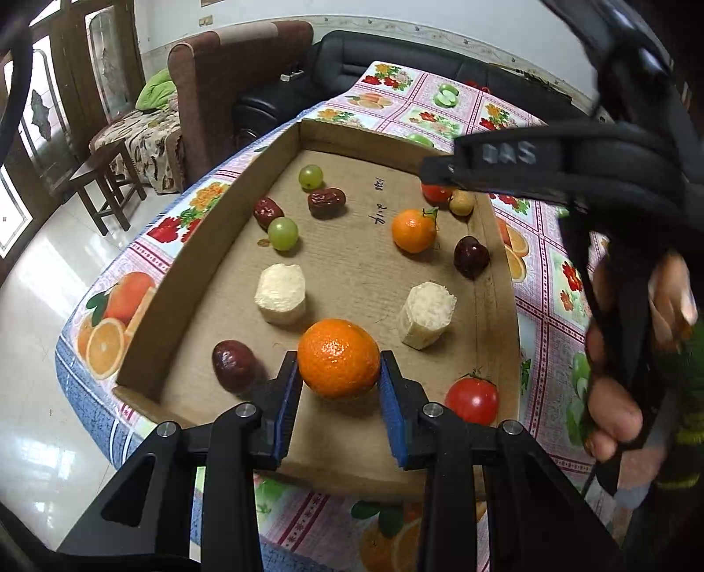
(1) For this image, determine the depth of the spot at (507, 244). Use mm.
Solution: The picture puts the spot at (507, 244) at a depth of 235 millimeters.
(2) What's the spatial distance between the spot at (223, 74) and the spot at (290, 460)? Use mm.
Solution: The spot at (223, 74) and the spot at (290, 460) sit about 1415 millimeters from each other.
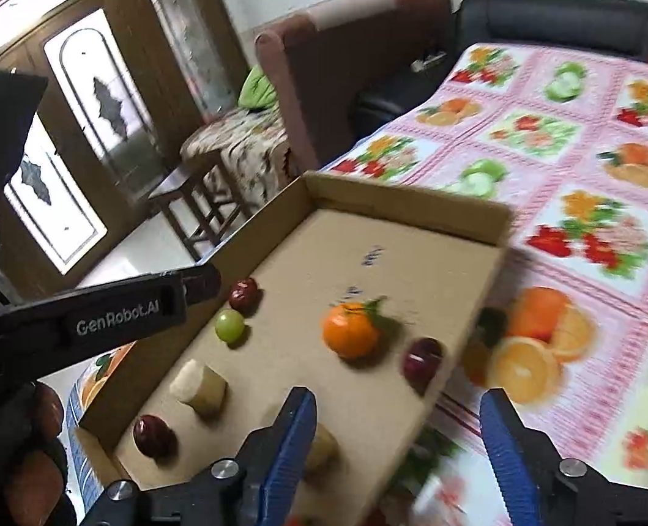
(3) For this image, determine the depth of the spot at (637, 411). Use mm.
Solution: The picture puts the spot at (637, 411) at a depth of 137 millimeters.
(4) What's the spatial distance between the spot at (217, 26) and the spot at (216, 355)? Use mm.
Solution: The spot at (217, 26) and the spot at (216, 355) sit about 3375 millimeters from each other.
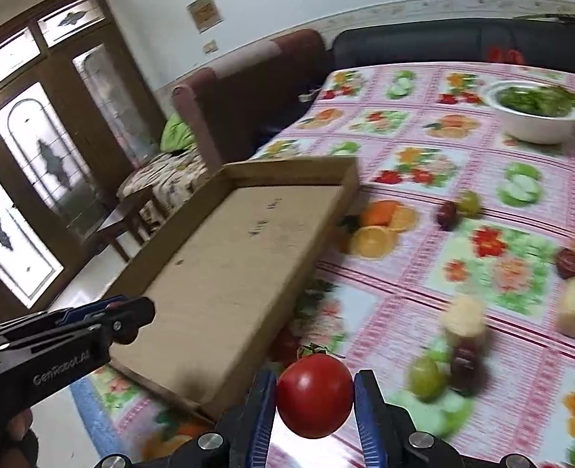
(5) For this image, determine the depth of the spot at (546, 153). Use mm.
Solution: The picture puts the spot at (546, 153) at a depth of 302 millimeters.
(6) What's the spatial distance between the spot at (248, 238) and the spot at (546, 153)? Use mm.
Solution: The spot at (248, 238) and the spot at (546, 153) sit about 374 millimeters from each other.
